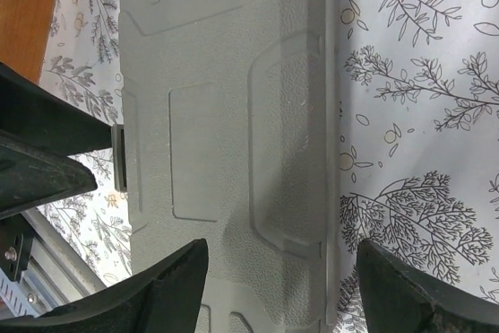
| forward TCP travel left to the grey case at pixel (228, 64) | 64 mm |
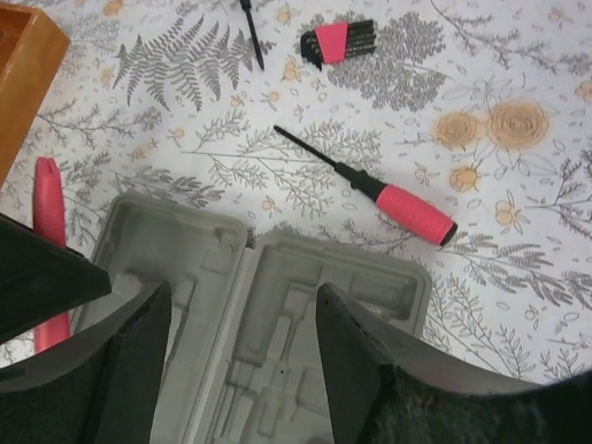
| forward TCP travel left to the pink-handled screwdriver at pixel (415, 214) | 127 mm |
